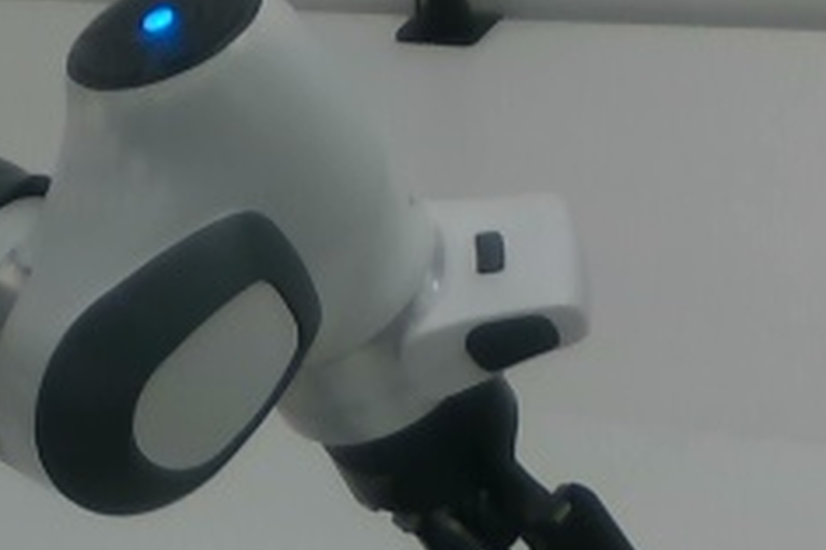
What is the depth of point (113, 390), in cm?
68.0
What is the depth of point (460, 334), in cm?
75.7
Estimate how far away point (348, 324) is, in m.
0.747
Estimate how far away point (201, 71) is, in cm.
67.6
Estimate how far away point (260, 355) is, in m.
0.702
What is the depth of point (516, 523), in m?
0.832
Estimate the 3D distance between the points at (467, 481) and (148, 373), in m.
0.189
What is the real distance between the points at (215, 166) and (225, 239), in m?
0.024
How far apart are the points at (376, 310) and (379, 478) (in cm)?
9.1
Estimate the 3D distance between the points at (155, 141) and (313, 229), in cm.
6.8
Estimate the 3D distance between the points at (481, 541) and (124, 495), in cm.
20.2
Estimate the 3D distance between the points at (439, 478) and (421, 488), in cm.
0.8
